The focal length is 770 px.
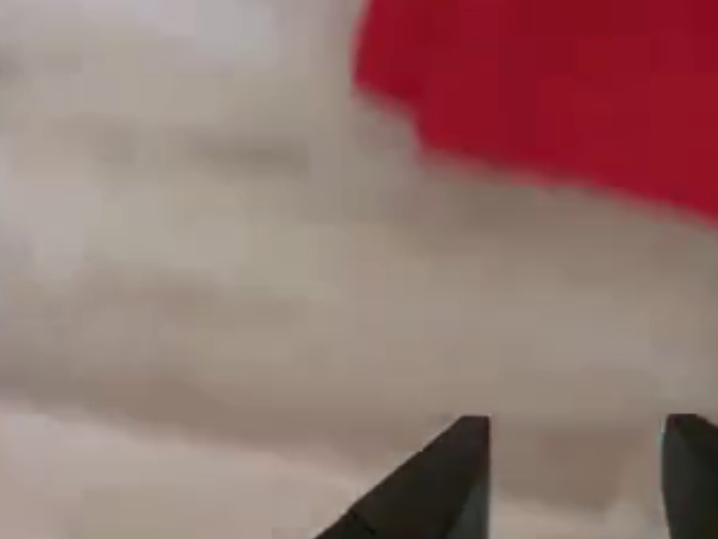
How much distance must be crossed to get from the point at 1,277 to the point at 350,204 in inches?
3.06

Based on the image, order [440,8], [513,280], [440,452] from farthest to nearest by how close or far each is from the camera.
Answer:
[513,280], [440,8], [440,452]

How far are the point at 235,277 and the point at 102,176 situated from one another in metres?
0.033

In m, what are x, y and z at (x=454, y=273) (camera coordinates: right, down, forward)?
(0.021, 0.001, 0.165)

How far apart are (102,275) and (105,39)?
0.161 ft

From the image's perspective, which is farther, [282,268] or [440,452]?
[282,268]

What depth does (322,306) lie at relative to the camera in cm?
17.2

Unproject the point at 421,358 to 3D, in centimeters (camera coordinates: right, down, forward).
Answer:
(1.5, 2.0, 17.4)

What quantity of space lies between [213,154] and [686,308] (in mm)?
105

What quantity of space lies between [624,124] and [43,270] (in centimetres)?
12.6

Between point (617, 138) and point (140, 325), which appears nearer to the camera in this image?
point (617, 138)

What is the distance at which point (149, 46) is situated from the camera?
15.7 cm

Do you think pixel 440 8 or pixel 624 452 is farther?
pixel 624 452

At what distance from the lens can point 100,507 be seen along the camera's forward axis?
201 millimetres

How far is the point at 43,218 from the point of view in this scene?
0.174 m

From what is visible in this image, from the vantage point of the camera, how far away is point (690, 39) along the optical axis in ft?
0.444

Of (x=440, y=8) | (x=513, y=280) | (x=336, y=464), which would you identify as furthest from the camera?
(x=336, y=464)

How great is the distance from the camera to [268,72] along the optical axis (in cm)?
15.6

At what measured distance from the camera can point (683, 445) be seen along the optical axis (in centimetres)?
8.8

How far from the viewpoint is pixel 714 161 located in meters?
0.142

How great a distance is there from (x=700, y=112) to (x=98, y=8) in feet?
0.377

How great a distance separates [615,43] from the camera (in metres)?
0.139

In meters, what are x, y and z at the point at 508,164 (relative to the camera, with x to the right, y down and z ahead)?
(0.030, -0.021, 0.152)
